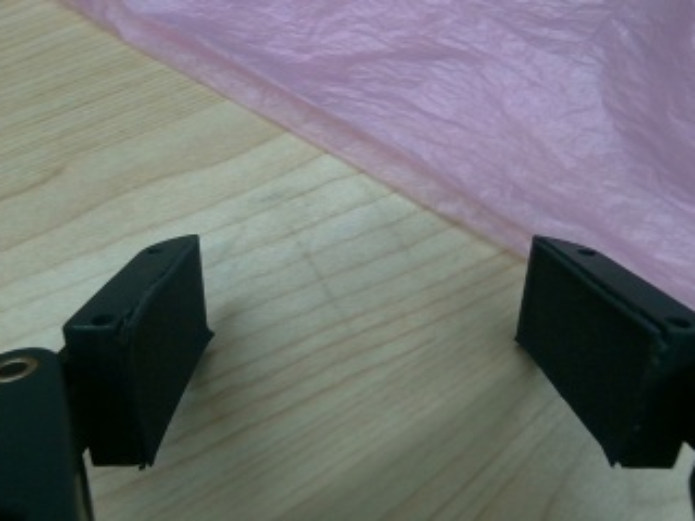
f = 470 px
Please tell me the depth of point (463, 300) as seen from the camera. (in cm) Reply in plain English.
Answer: Its depth is about 11.5 cm.
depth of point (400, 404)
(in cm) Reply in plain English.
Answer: The camera is 10.4 cm from point (400, 404).
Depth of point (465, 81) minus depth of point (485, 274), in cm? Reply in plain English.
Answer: I'd say 2.5 cm.
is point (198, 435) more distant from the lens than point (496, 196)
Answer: no
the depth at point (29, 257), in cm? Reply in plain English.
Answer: 11.4 cm, roughly.
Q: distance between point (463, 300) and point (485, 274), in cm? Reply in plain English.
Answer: 0.9 cm
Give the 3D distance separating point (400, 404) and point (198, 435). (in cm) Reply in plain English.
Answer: I get 4.4 cm.
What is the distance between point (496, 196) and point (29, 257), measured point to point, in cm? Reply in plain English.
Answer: ~12.1 cm
